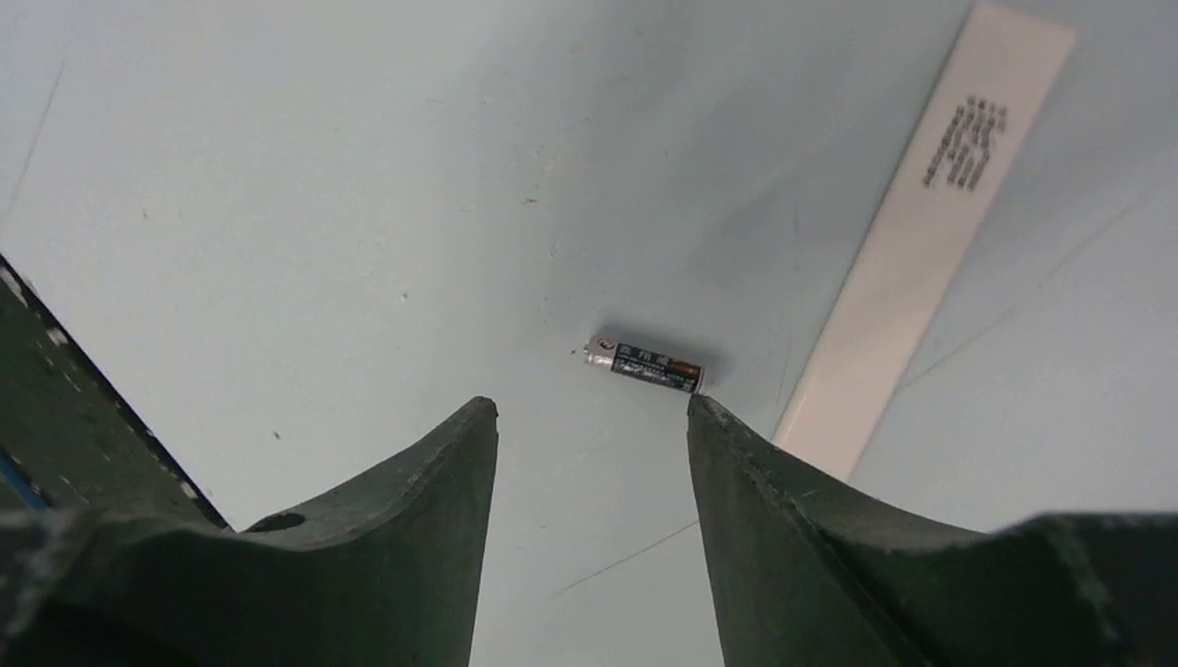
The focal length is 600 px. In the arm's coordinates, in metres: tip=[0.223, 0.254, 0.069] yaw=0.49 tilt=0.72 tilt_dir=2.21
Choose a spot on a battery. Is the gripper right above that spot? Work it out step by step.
Battery: pixel (624, 357)
Spot straight below the gripper: (613, 358)
Gap right in the picture ≈ 0.004 m
Gap up in the picture ≈ 0.000 m
Picture right, in the arm's axes = (cos(yaw), sin(yaw)) = (cos(0.49), sin(0.49)) = (0.882, 0.471)
Picture up, in the arm's axes = (-sin(yaw), cos(yaw)) = (-0.471, 0.882)
Move = gap right × picture right + gap up × picture up = 0.004 × (0.882, 0.471) + 0.000 × (-0.471, 0.882) = (0.004, 0.002) m
New position = tip + move = (0.223, 0.254) + (0.004, 0.002) = (0.227, 0.256) m
Length of the move = √(0.004² + 0.002²) = 0.004 m
Lined up (within 0.02 m)? 0.004 < 0.02, so yes
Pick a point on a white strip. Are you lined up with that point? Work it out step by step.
White strip: pixel (1011, 47)
Spot straight below the gripper: (613, 358)
Gap right in the picture ≈ 0.115 m
Gap up in the picture ≈ 0.094 m
Picture right, in the arm's axes = (cos(yaw), sin(yaw)) = (cos(0.49), sin(0.49)) = (0.882, 0.471)
Picture up, in the arm's axes = (-sin(yaw), cos(yaw)) = (-0.471, 0.882)
Move = gap right × picture right + gap up × picture up = 0.115 × (0.882, 0.471) + 0.094 × (-0.471, 0.882) = (0.057, 0.137) m
New position = tip + move = (0.223, 0.254) + (0.057, 0.137) = (0.280, 0.391) m
Length of the move = √(0.057² + 0.137²) = 0.148 m
Lined up (within 0.02 m)? 0.148 ≥ 0.02, so no
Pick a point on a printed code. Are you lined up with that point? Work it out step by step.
Printed code: pixel (975, 128)
Spot straight below the gripper: (613, 358)
Gap right in the picture ≈ 0.107 m
Gap up in the picture ≈ 0.072 m
Picture right, in the arm's axes = (cos(yaw), sin(yaw)) = (cos(0.49), sin(0.49)) = (0.882, 0.471)
Picture up, in the arm's axes = (-sin(yaw), cos(yaw)) = (-0.471, 0.882)
Move = gap right × picture right + gap up × picture up = 0.107 × (0.882, 0.471) + 0.072 × (-0.471, 0.882) = (0.060, 0.114) m
New position = tip + move = (0.223, 0.254) + (0.060, 0.114) = (0.283, 0.368) m
Length of the move = √(0.060² + 0.114²) = 0.129 m
Lined up (within 0.02 m)? 0.129 ≥ 0.02, so no
